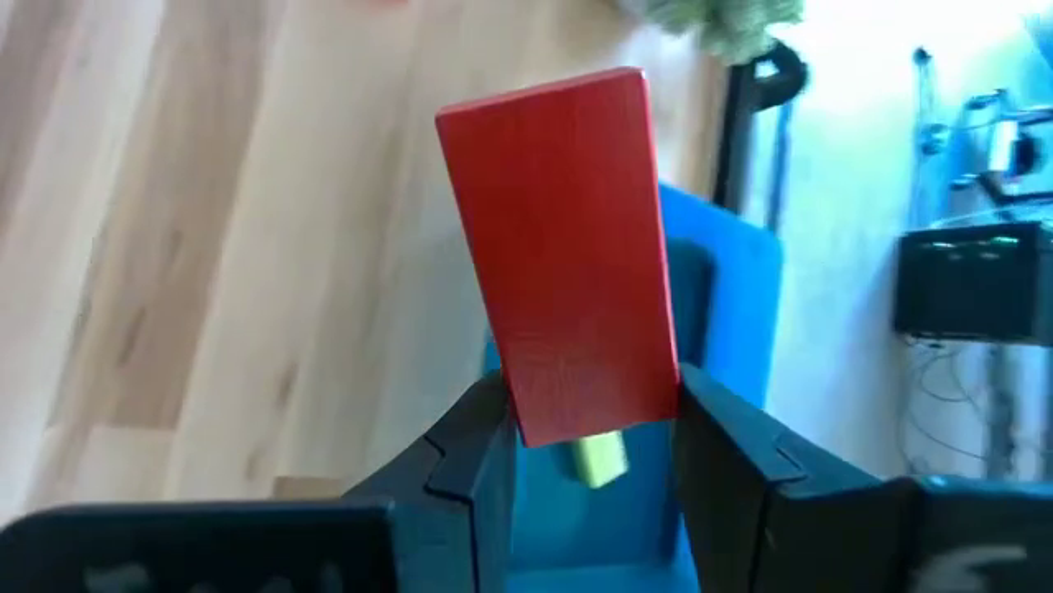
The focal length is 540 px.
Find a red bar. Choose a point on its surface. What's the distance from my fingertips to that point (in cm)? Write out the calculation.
Where the fingertips would meet: at (587, 389), depth ≈ 10.9 cm
Red bar: at (568, 247), depth ≈ 8.7 cm
Ahead = object depth - fingertip depth = 8.7 - 10.9 = -2.2 cm
Right of the fingertips ≈ -0.5 cm
Down from the fingertips ≈ -2.7 cm
Total distance = √(ahead² + right² + down²) = √((-2.2)² + (-0.5)² + (-2.7)²) = 3.5 cm
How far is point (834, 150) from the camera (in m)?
2.117
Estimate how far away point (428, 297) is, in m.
0.297
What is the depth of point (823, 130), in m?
2.069
